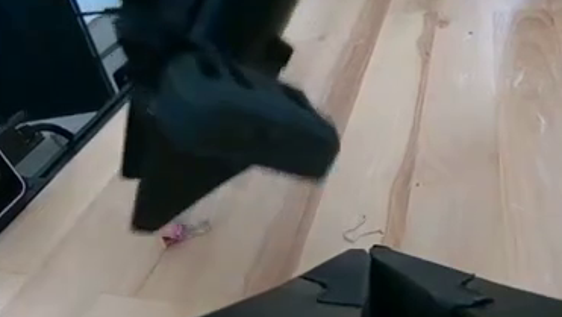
- Tell me which of the surface at x=8, y=240 and the surface at x=300, y=257 sits nearer to the lens. Use a full sentence.
- Looking at the surface at x=8, y=240 and the surface at x=300, y=257, what sits nearer the lens is the surface at x=300, y=257.
- If you stretched a string from the surface at x=452, y=176 straight to the surface at x=300, y=257, how long would it be? Report lengths in inches. No need to be exact. Use a full sentence.
- The distance of the surface at x=452, y=176 from the surface at x=300, y=257 is about 4 in.
- distance from camera to the surface at x=47, y=267? Report lengths in inches. No need to be exact. Use a full sentence.
- The distance from the camera to the surface at x=47, y=267 is 11 in.
- i need the depth for the surface at x=305, y=237
Report lengths in inches. No need to be exact. Use a full sentence.
- The distance between the lens and the surface at x=305, y=237 is 10 in.
- What distance is the surface at x=452, y=176 from the camera at? Report lengths in inches. No need to be exact. Use a full sentence.
- The distance between the lens and the surface at x=452, y=176 is 10 in.
- How far off is the surface at x=537, y=243 from whoever took this picture? Report lengths in inches. No need to be exact. Use a full sentence.
- The distance from the camera to the surface at x=537, y=243 is 9 in.
- From this vantage point, how far off is the surface at x=429, y=207? Report lengths in inches. No need to be exact. Tell me briefly.
- The surface at x=429, y=207 is at a depth of 10 in.
